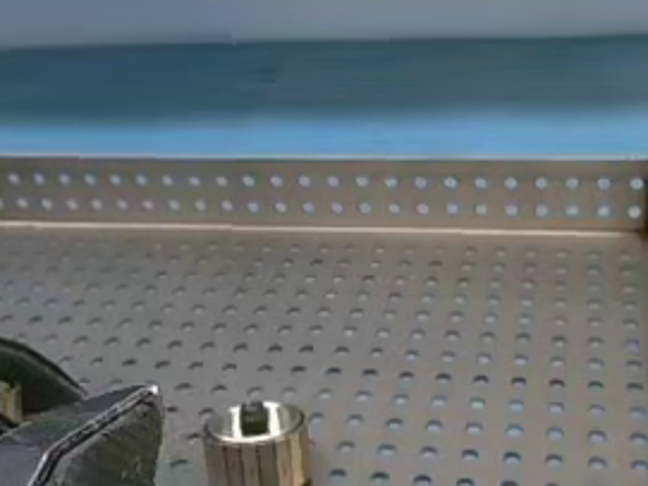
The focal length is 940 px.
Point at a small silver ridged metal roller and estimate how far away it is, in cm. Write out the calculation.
Pixel: (254, 439)
Edges: (204, 452), (309, 452)
Size in the image = 309 - 204 = 105 px
Physical size ≈ 3.4 cm
Depth = focal length * physical size / size in the image = 940 * 3.4 / 105 = 30.4 cm
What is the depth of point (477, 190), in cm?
45.5
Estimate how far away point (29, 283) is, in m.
0.45
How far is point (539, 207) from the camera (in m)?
0.45
